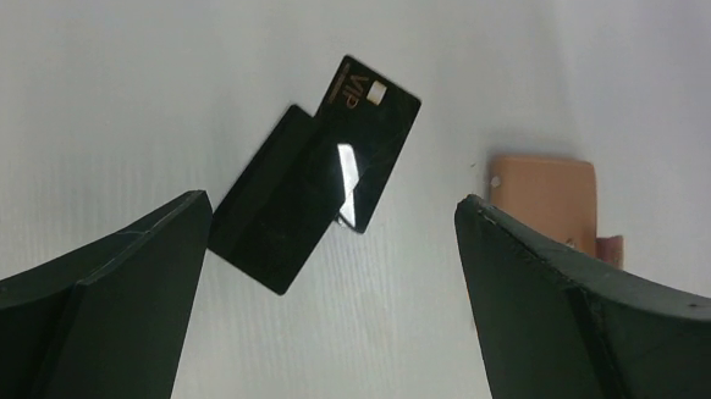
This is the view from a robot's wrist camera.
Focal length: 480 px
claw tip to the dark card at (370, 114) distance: 12.3 centimeters.
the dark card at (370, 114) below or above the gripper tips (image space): Above.
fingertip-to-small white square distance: 13.1 centimeters.
